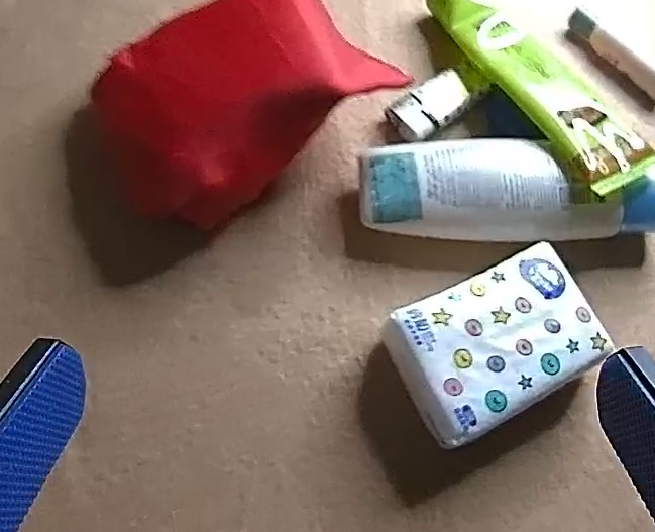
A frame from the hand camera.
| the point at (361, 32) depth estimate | 341 millimetres |
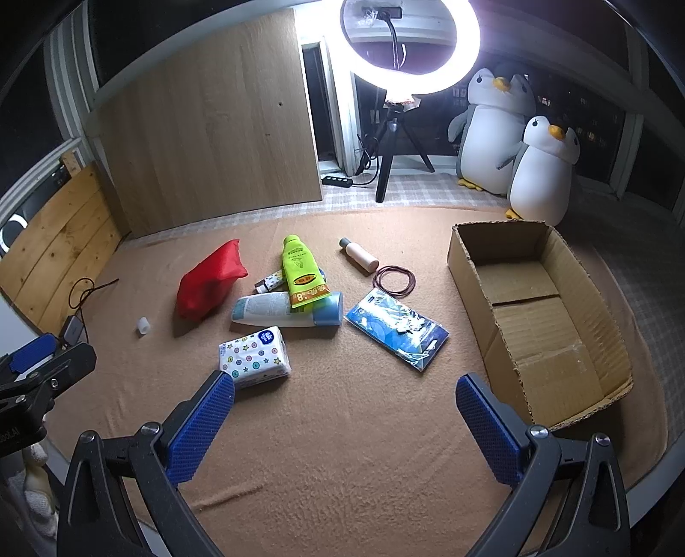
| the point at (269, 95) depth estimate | 366 millimetres |
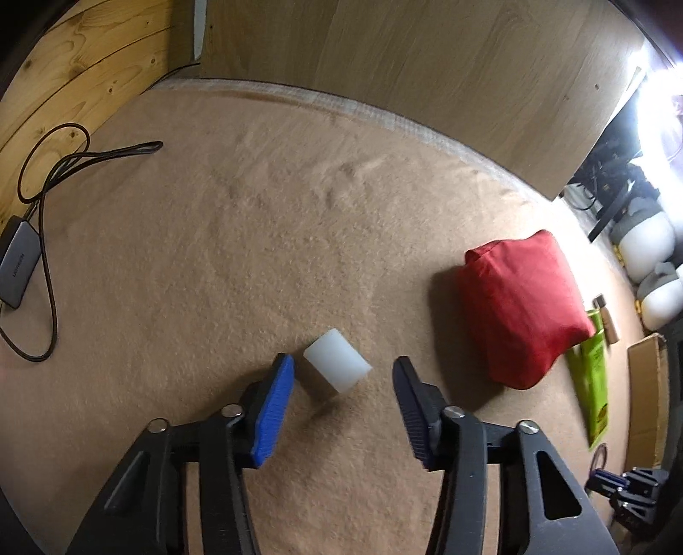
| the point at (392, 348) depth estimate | 157 millimetres |
